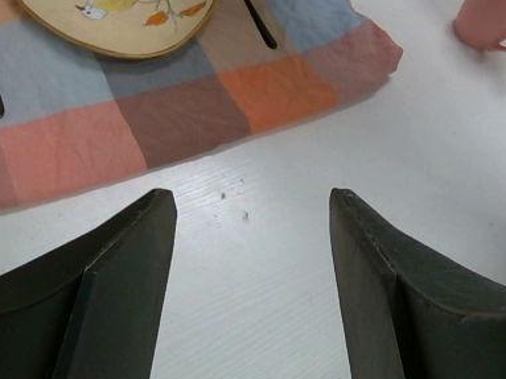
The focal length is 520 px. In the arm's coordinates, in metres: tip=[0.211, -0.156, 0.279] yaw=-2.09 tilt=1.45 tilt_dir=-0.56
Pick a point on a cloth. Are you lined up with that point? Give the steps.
Cloth: at (90, 120)
Going straight down, the gripper lands at: (147, 357)
Offset right in the image: about -0.071 m
Offset up in the image: about 0.186 m
Image right, in the arm's axes = (cos(yaw), sin(yaw)) = (cos(-2.09), sin(-2.09)) = (-0.496, -0.868)
Image up, in the arm's axes = (-sin(yaw), cos(yaw)) = (0.868, -0.496)
Move = offset right * image right + offset up * image up = -0.071 * (-0.496, -0.868) + 0.186 * (0.868, -0.496) = (0.197, -0.031) m
Target = tip + move = (0.211, -0.156) + (0.197, -0.031) = (0.408, -0.187) m
Length of the move = sqrt(0.197^2 + (-0.031)^2) = 0.199 m
Lined up (within 0.02 m)? 0.199 >= 0.02, so no
